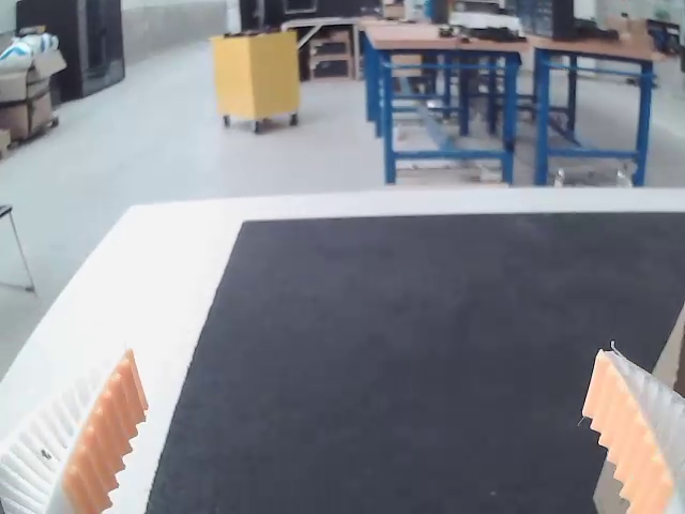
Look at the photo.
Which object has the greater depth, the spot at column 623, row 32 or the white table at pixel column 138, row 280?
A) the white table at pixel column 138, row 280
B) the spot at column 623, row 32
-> B
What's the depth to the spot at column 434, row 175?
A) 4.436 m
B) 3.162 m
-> B
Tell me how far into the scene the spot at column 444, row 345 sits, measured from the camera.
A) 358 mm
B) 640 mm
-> B
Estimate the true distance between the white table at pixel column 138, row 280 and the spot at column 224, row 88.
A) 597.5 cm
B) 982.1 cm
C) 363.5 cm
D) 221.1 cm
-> C
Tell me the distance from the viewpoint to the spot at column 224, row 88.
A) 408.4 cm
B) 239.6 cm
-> A
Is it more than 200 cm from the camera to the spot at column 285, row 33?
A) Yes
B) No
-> A
